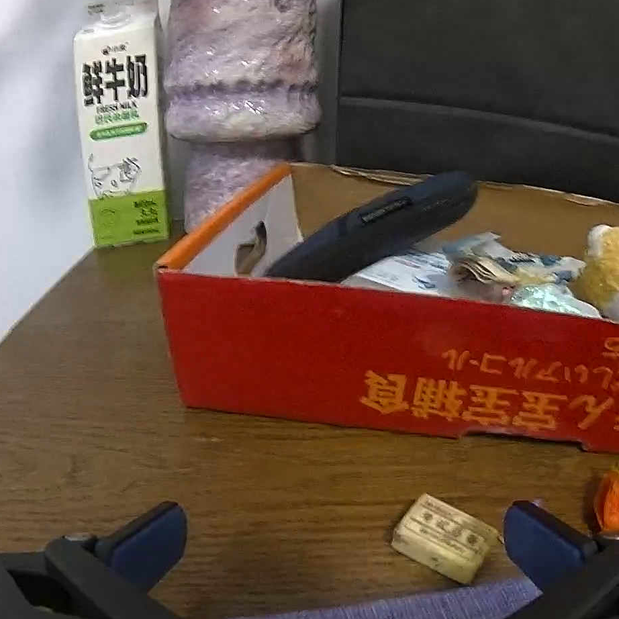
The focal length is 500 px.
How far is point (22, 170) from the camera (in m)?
0.461
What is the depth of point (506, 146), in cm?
36.4
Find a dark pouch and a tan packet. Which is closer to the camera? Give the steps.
Dark pouch: pixel (377, 221), depth ≈ 26.2 cm
Tan packet: pixel (444, 537), depth ≈ 16.2 cm
Compare the depths: 16.2 < 26.2
Closer to the camera: tan packet
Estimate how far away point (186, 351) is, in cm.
20.8
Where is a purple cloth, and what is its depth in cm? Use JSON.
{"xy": [386, 610], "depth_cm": 15.1}
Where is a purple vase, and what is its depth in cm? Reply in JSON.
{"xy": [242, 60], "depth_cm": 31.0}
